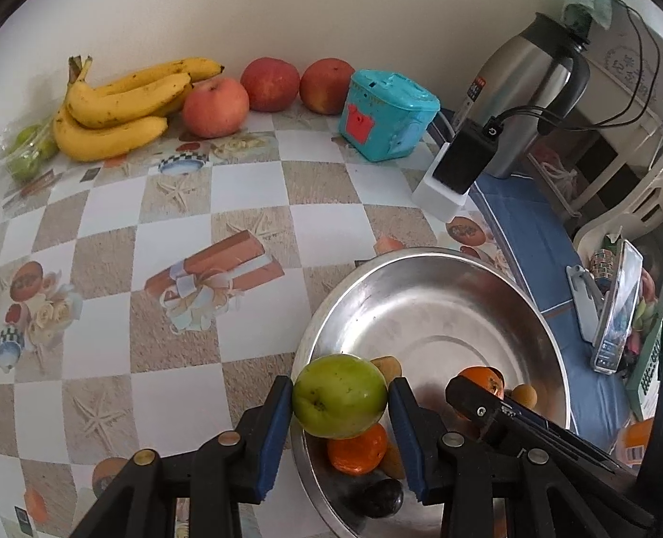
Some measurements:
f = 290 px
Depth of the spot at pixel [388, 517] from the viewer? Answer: 123 millimetres.
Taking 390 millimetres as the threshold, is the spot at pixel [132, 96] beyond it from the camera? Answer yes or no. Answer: No.
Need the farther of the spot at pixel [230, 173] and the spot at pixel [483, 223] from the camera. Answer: The spot at pixel [483, 223].
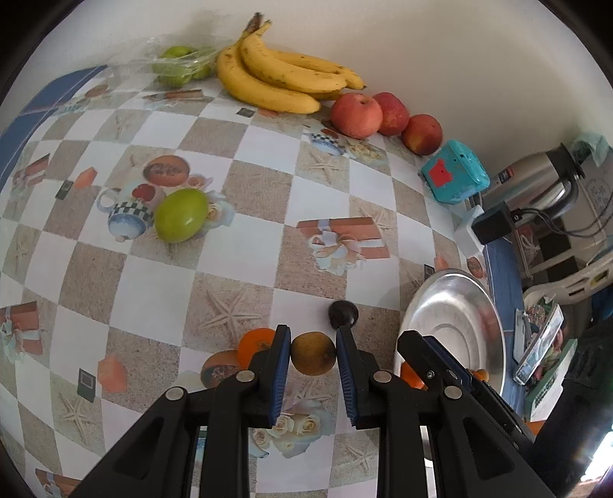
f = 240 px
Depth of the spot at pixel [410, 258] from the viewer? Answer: 258 millimetres.
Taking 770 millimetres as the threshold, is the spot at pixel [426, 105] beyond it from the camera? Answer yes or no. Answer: No.
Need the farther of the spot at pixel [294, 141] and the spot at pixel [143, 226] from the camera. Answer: The spot at pixel [294, 141].
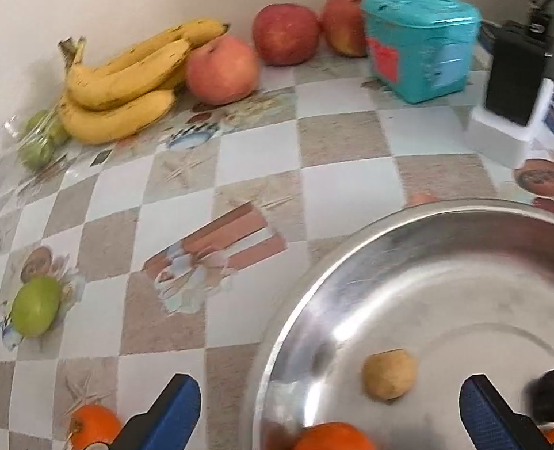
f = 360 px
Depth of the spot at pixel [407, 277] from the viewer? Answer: 178 millimetres.
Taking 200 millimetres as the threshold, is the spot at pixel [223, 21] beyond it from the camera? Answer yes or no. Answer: Yes.
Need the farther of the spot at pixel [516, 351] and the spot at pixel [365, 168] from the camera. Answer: The spot at pixel [365, 168].
